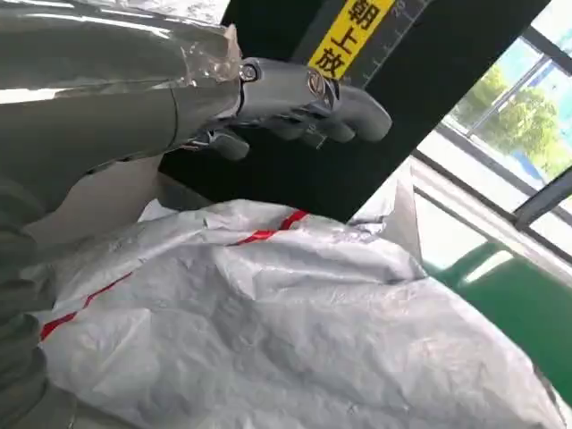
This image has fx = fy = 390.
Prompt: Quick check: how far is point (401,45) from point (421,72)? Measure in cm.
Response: 1.9 centimeters

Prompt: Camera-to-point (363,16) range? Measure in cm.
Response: 20.6 centimeters

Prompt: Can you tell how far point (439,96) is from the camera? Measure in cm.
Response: 22.0 centimeters

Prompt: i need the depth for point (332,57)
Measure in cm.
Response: 22.1 centimeters

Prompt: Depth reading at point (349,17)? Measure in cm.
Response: 20.8 centimeters

